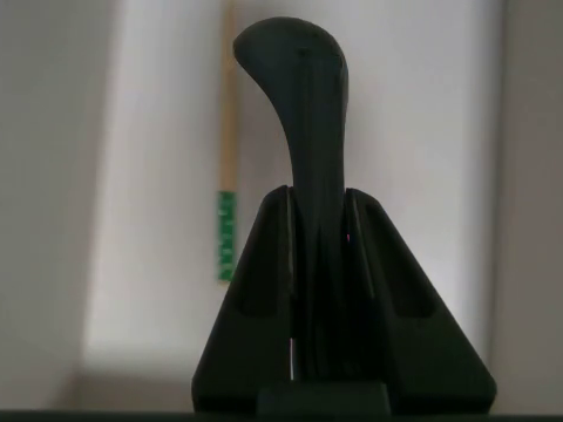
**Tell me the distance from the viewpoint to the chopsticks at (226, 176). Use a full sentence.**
The range from the camera to the chopsticks at (226, 176) is 32.3 cm.

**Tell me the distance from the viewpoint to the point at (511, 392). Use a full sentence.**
The range from the camera to the point at (511, 392) is 28.7 cm.

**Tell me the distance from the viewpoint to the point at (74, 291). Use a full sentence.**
The range from the camera to the point at (74, 291) is 30.8 cm.

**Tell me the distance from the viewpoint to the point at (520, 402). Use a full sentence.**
The range from the camera to the point at (520, 402) is 27.6 cm.

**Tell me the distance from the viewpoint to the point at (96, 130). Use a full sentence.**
The range from the camera to the point at (96, 130) is 31.8 cm.

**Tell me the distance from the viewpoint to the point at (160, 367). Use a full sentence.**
The range from the camera to the point at (160, 367) is 33.8 cm.

